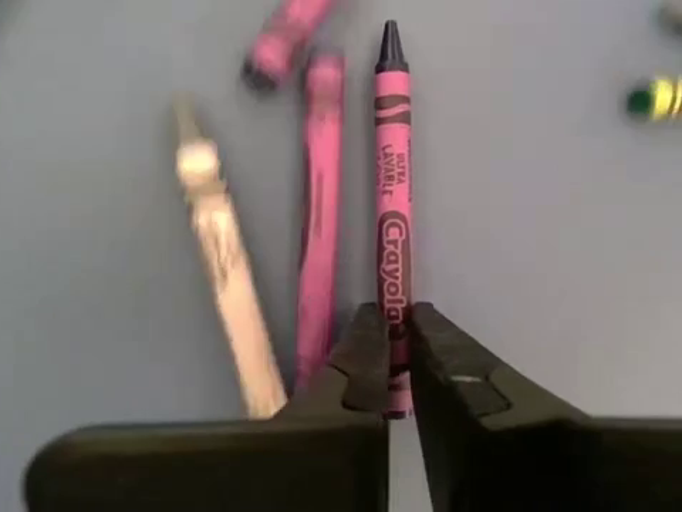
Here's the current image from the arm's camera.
Does pixel (651, 94) fall at a range of less than 200 mm from the camera?
A. Yes
B. No
Answer: A
Where along the depth axis is pixel (419, 113), counting from the camera?
A. 111 mm
B. 176 mm
Answer: A
Tell me how far into the scene the magenta crayon at (394, 214) sits, measured from the camera.
A. 219 mm
B. 50 mm
C. 105 mm
D. 460 mm
Answer: C
Which is more close to camera, pixel (547, 384) or pixel (0, 289)?
A. pixel (0, 289)
B. pixel (547, 384)
Answer: A
From where the camera stands, is pixel (23, 78) or pixel (611, 125) closer?
A. pixel (23, 78)
B. pixel (611, 125)
Answer: A
Tell me the distance from the viewpoint to pixel (49, 61).
A. 59 mm
B. 152 mm
C. 94 mm
D. 36 mm
Answer: C
Measure pixel (0, 289) to the magenta crayon at (394, 214), straight line.
A. 45 mm
B. 83 mm
Answer: B
How much is the distance from pixel (547, 384) to pixel (419, 113)?
A. 79 mm
B. 195 mm
C. 124 mm
D. 50 mm
Answer: A
